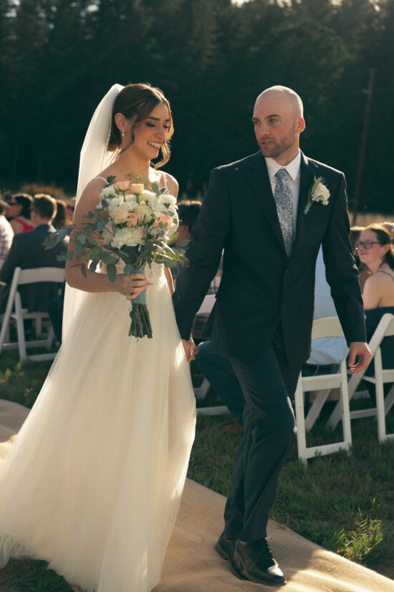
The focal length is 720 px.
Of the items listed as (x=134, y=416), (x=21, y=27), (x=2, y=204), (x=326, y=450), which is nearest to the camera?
(x=134, y=416)

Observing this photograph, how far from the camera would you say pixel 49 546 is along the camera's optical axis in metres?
3.49

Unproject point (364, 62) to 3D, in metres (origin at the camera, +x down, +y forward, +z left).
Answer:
(-16.85, 52.15, -12.08)

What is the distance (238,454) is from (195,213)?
3732 millimetres

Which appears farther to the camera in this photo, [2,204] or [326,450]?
[2,204]

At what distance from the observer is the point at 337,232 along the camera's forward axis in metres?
3.72

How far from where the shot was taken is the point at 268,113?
3.46 metres

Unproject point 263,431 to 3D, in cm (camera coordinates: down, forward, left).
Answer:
(66, 351, -32)

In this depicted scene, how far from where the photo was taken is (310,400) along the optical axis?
6.44m

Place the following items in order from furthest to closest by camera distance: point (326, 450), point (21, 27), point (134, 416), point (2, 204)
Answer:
1. point (21, 27)
2. point (2, 204)
3. point (326, 450)
4. point (134, 416)

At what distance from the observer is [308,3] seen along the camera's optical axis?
190 feet

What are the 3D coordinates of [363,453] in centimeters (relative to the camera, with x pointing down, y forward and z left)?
(118, 548, -125)

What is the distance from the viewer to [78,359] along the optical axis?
3.52m

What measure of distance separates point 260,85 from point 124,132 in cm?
5086

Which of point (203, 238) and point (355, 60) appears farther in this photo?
point (355, 60)

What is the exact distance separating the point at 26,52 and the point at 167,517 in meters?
49.3

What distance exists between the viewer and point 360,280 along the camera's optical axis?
7.55m

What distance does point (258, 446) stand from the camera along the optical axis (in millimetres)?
3527

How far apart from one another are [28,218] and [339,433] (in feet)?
23.3

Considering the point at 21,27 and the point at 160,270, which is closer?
the point at 160,270

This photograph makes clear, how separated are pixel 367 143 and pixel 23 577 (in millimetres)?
49372

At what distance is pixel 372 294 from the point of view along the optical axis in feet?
20.2

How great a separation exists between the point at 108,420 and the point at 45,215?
17.8 ft
